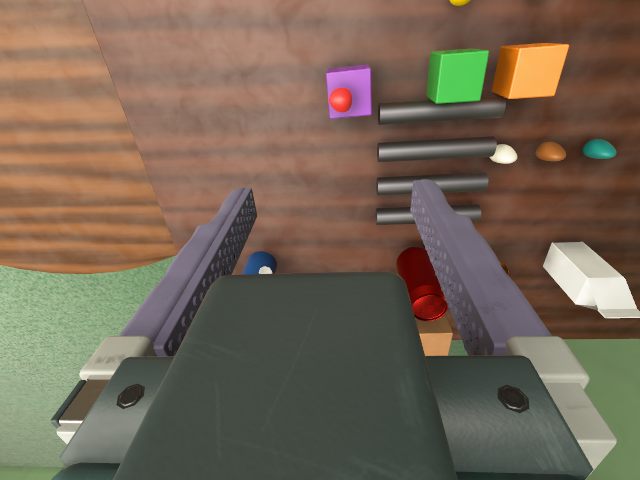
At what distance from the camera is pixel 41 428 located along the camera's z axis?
8.336ft

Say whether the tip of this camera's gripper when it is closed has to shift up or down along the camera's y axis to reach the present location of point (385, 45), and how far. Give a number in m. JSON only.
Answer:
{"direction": "up", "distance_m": 0.210}

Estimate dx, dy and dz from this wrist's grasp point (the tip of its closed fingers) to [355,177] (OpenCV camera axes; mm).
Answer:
(46, -71, 309)

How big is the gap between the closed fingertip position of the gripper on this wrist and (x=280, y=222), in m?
0.364

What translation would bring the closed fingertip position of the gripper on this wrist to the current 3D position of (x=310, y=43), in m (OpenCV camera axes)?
(-0.017, -0.214, 0.220)

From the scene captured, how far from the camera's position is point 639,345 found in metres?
1.210

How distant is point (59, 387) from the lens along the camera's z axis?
2211mm

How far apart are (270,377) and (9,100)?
0.680 m

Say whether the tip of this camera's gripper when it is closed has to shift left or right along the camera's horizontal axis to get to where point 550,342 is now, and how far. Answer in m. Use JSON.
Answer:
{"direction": "right", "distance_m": 0.046}

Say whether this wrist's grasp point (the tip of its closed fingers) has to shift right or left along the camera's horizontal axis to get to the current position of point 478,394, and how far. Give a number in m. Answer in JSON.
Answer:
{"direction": "right", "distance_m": 0.021}

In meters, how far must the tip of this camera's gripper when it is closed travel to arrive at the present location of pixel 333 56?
0.304

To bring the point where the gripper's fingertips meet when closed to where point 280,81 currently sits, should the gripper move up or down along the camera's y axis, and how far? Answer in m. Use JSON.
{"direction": "up", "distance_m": 0.181}

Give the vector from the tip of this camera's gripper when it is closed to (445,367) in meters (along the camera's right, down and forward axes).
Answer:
(0.017, 0.045, -0.107)

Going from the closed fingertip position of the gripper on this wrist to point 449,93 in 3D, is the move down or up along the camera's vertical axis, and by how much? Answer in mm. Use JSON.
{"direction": "up", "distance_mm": 144}

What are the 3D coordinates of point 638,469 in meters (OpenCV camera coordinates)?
(1.214, 0.875, 1.232)

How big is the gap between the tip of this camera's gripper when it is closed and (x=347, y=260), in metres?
0.398

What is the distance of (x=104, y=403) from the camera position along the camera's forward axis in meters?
0.059

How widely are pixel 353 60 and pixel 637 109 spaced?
365 millimetres

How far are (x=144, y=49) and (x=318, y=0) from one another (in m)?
0.221

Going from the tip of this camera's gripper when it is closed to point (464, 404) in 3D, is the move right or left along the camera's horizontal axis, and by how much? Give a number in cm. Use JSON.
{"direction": "right", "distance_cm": 1.8}
